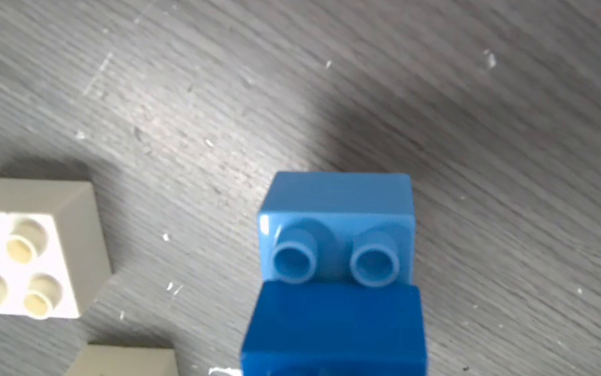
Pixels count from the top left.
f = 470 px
Q: Need depth of the spot at pixel x=106, y=242 from the camera. Answer in a sentence.
A: The camera is 0.152 meters from the spot at pixel x=106, y=242.
Q: Would the spot at pixel x=223, y=360 be more than 0.073 meters from the camera in this shot? Return a boolean.
A: True
Q: Quick one: depth of the spot at pixel x=132, y=354? Answer in a sentence.
A: I'd estimate 0.166 meters.
Q: What depth does the camera see the spot at pixel x=159, y=53 at? Answer in a sentence.
A: It's roughly 0.123 meters from the lens.
Q: In terms of distance from the camera, does the spot at pixel x=291, y=211 exceed the spot at pixel x=49, y=249? Return a boolean.
A: False
Q: I want to know how far the spot at pixel x=441, y=56 is from the camera. Tell me briefly.
A: Maybe 0.110 meters.
Q: What's the straight distance from the spot at pixel x=291, y=211 over to the spot at pixel x=106, y=242? Tell me briefly.
A: roughly 0.087 meters
